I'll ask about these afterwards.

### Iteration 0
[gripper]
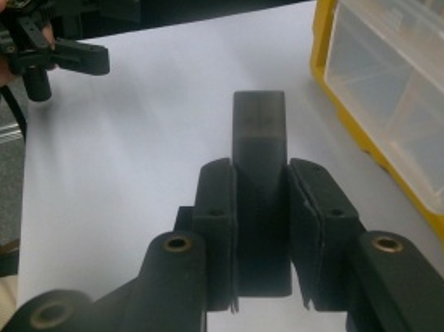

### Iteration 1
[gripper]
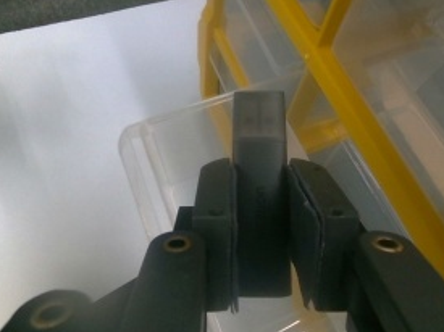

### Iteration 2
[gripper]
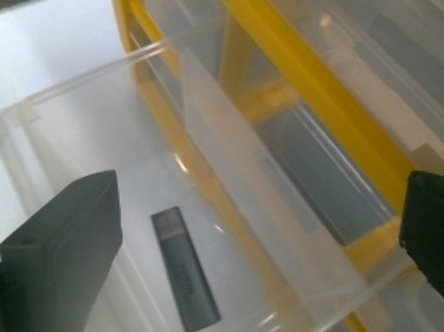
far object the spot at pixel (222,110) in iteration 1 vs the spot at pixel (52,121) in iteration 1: The spot at pixel (52,121) in iteration 1
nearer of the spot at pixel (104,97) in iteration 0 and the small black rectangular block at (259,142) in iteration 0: The small black rectangular block at (259,142) in iteration 0
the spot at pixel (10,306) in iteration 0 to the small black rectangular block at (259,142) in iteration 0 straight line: 377 millimetres
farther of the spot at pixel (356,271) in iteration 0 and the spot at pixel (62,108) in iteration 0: The spot at pixel (62,108) in iteration 0
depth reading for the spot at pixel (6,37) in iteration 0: 270 millimetres
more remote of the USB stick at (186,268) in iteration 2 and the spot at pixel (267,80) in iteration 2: The spot at pixel (267,80) in iteration 2
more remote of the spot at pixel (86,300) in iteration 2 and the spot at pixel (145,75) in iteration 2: The spot at pixel (145,75) in iteration 2
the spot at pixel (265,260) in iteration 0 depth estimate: 99 millimetres
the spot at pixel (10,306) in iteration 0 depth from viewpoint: 365 millimetres
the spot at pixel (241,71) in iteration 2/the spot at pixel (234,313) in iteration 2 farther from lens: The spot at pixel (234,313) in iteration 2
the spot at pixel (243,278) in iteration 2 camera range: 293 millimetres
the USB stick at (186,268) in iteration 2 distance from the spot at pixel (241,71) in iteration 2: 109 millimetres
